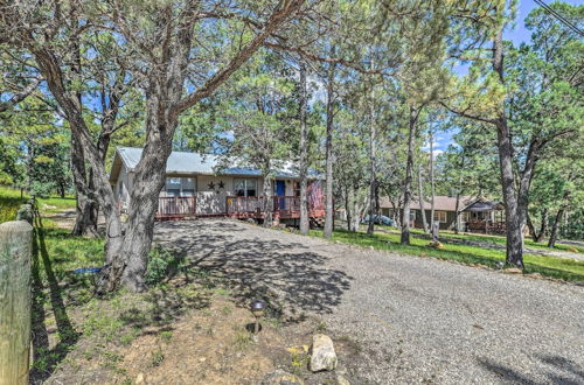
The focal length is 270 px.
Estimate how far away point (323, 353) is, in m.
2.69
